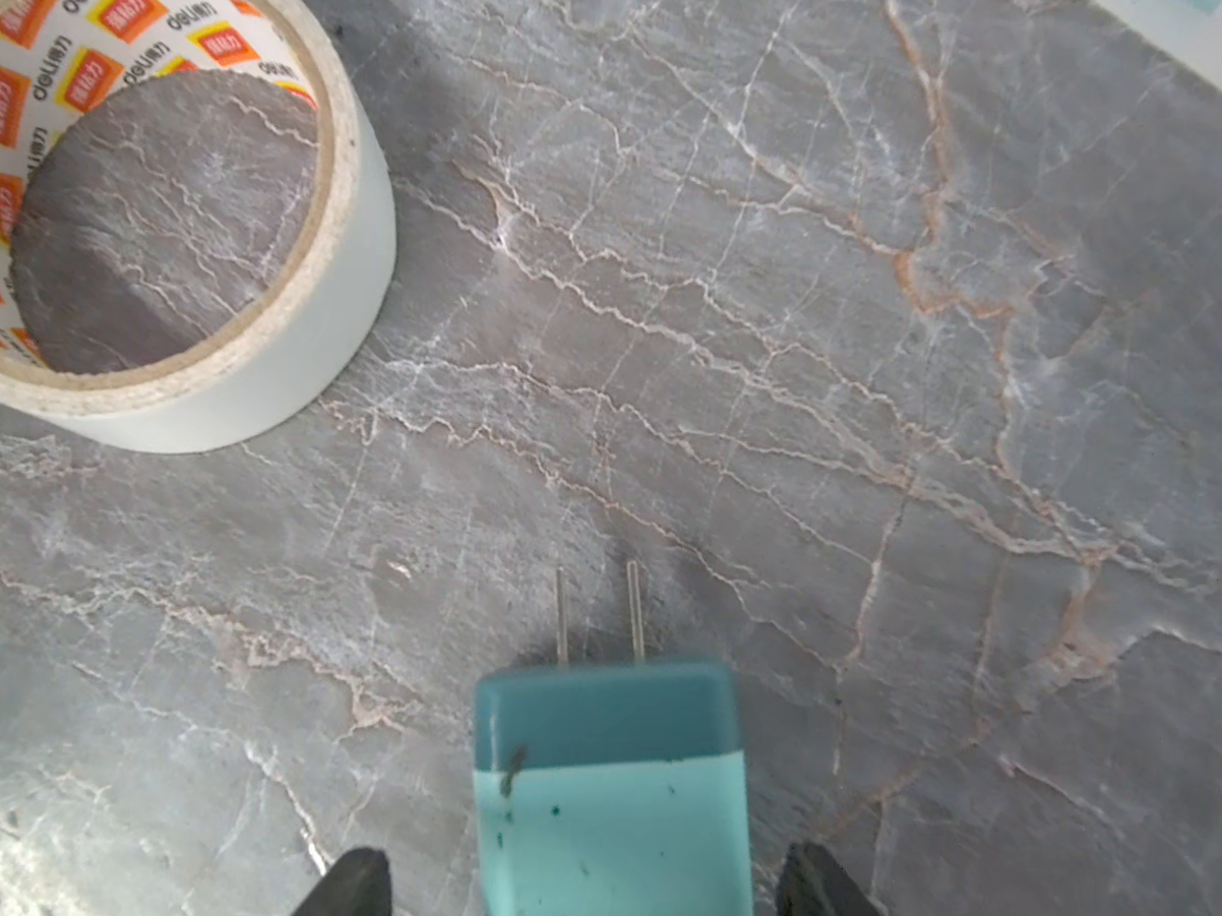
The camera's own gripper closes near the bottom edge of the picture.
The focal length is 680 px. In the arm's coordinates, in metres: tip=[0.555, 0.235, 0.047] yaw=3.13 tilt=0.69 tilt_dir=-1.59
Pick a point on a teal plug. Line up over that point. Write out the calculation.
Teal plug: at (613, 855)
Spot straight below the gripper: (591, 888)
Gap right in the picture ≈ 0.004 m
Gap up in the picture ≈ 0.004 m
Picture right, in the arm's axes = (cos(yaw), sin(yaw)) = (cos(3.13), sin(3.13)) = (-1.000, 0.012)
Picture up, in the arm's axes = (-sin(yaw), cos(yaw)) = (-0.012, -1.000)
Move = gap right × picture right + gap up × picture up = 0.004 × (-1.000, 0.012) + 0.004 × (-0.012, -1.000) = (-0.004, -0.004) m
Goal = tip + move = (0.555, 0.235) + (-0.004, -0.004) = (0.551, 0.231) m
Length of the move = √((-0.004)² + (-0.004)²) = 0.006 m
Lined up before the move (within 0.02 m)? 0.006 < 0.02, so yes
